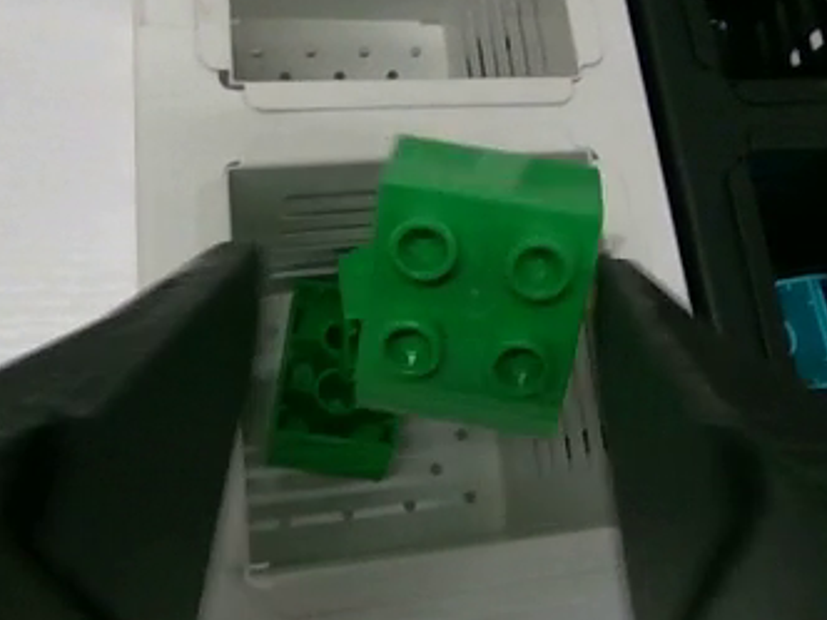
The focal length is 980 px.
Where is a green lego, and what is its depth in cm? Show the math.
Location: (467, 290)
Endpoints: (443, 416), (488, 149)
Size in pixels = √((488 − 443)² + (416 − 149)²) = 271 px
Physical size ≈ 4.1 cm
Distance = focal length × physical size ÷ size in pixels = 980 × 4.1 ÷ 271 = 14.8 cm
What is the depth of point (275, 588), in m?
0.161
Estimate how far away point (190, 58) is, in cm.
19.3
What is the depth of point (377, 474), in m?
0.251
